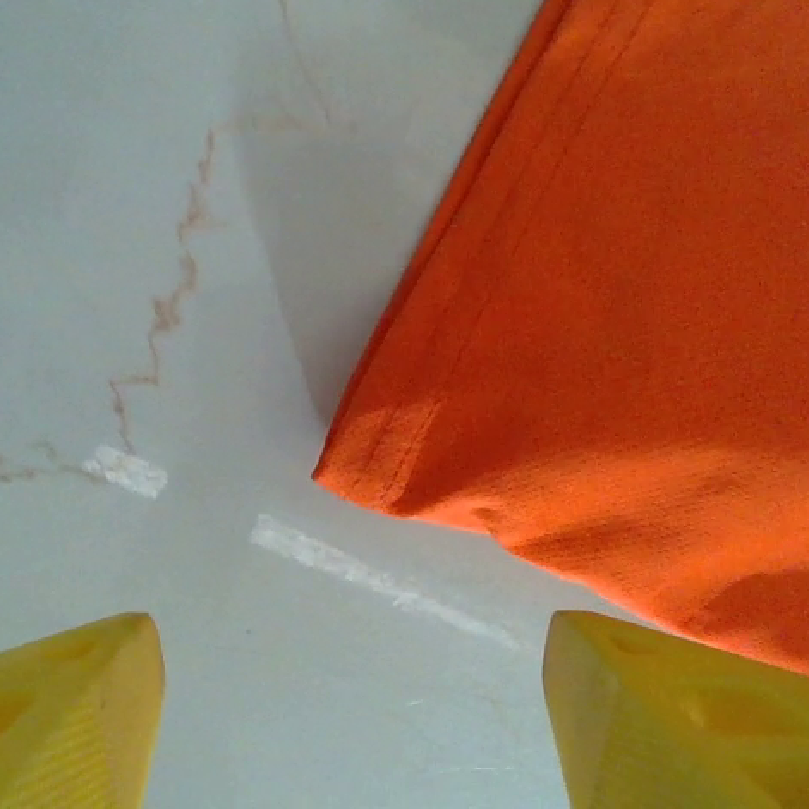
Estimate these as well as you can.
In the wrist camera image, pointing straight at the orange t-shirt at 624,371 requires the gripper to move up.
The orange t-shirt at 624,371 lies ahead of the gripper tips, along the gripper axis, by 0.07 meters.
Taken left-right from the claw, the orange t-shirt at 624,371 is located 0.06 meters right.
